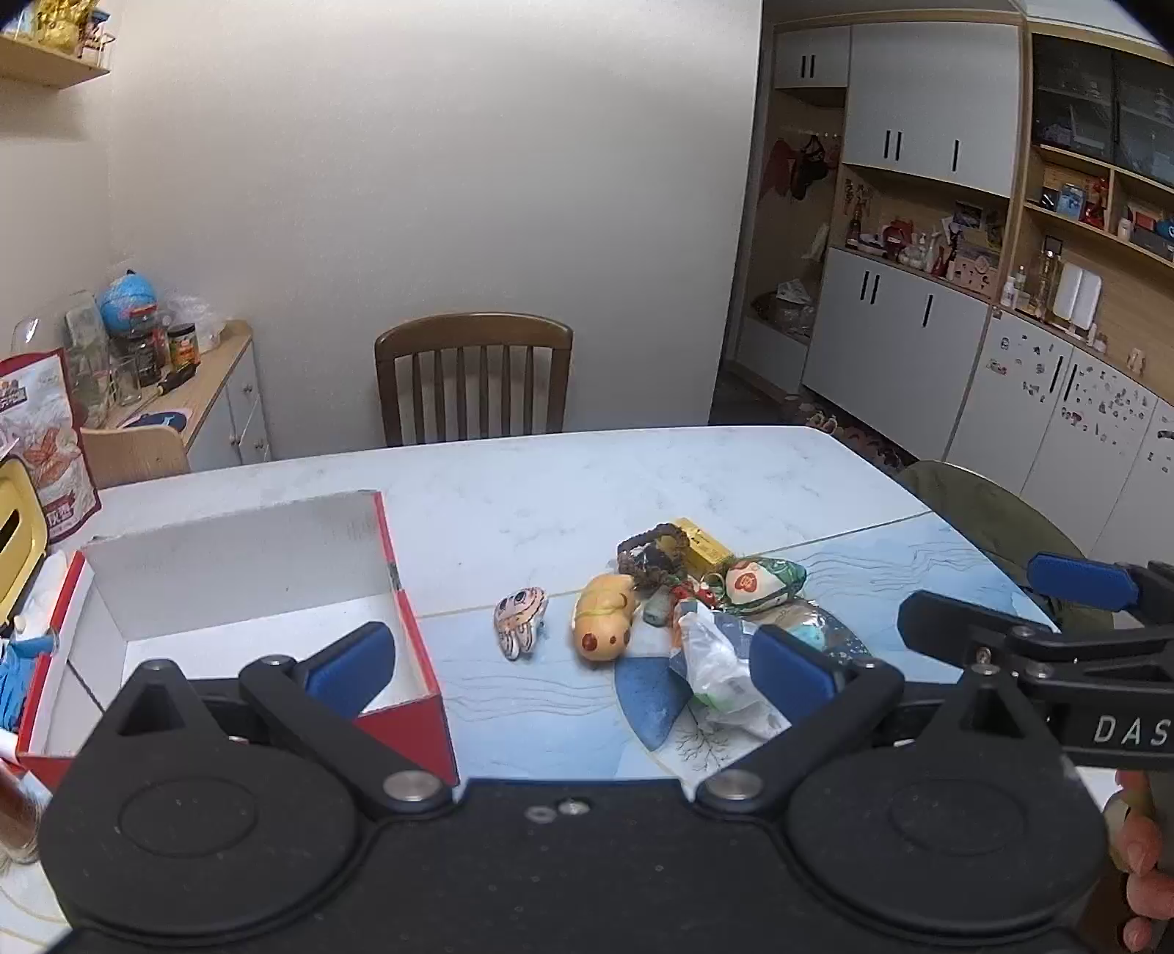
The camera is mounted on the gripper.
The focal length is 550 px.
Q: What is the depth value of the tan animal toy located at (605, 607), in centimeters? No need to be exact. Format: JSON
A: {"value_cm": 42}
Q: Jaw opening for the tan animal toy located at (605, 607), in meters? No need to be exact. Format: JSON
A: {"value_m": 0.04}
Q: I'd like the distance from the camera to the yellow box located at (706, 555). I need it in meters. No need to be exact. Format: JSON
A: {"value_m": 0.50}
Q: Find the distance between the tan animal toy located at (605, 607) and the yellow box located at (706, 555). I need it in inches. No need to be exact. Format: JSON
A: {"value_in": 5}
